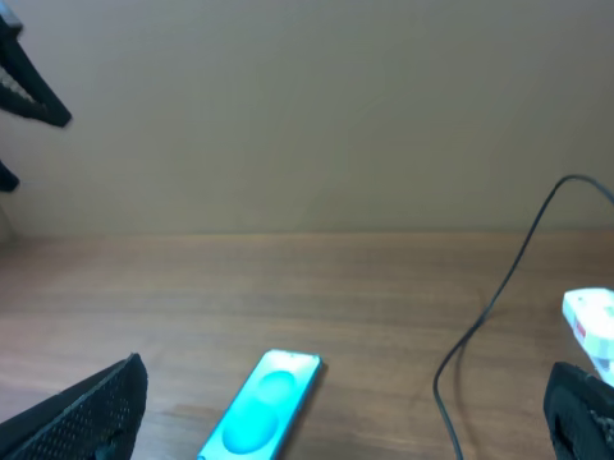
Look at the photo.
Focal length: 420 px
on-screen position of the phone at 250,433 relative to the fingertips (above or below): Below
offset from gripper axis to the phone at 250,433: Left 8.6 centimeters, down 24.3 centimeters
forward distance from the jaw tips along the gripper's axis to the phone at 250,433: 18.2 centimeters
